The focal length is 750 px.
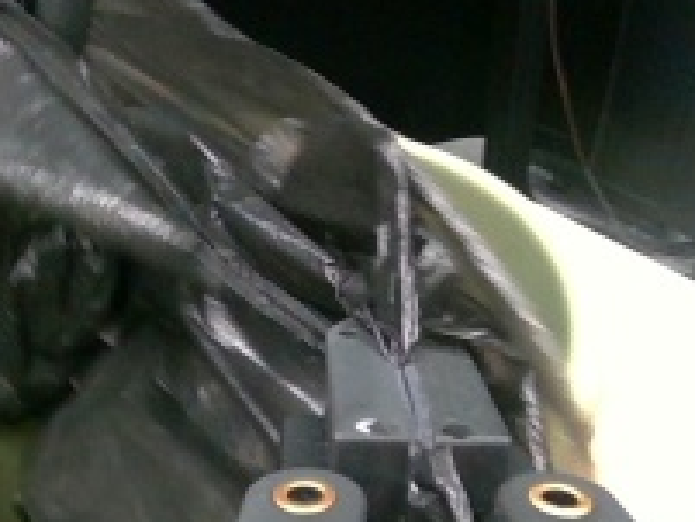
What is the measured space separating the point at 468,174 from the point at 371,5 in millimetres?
1351

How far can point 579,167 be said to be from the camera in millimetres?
1802

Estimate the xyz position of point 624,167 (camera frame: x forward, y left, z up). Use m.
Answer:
(1.745, -0.621, 0.208)

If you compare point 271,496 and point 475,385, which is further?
point 475,385

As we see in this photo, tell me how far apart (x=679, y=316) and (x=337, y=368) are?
0.47 meters

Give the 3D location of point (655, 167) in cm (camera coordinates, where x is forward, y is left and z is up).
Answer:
(170.4, -67.5, 20.2)

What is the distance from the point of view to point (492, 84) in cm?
168.7

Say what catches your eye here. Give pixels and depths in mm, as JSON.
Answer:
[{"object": "bag", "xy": [8, 198], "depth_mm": 155}]

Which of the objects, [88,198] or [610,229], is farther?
[610,229]

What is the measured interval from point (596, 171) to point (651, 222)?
17.3 centimetres

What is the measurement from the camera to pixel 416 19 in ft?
5.20

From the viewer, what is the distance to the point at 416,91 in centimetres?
167.0

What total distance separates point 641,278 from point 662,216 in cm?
131.4

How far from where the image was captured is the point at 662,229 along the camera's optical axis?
5.796ft

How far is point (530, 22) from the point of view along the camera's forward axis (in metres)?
1.59

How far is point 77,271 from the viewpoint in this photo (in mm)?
158

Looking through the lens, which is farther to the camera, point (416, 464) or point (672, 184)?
point (672, 184)

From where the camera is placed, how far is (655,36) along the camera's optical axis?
1.57m
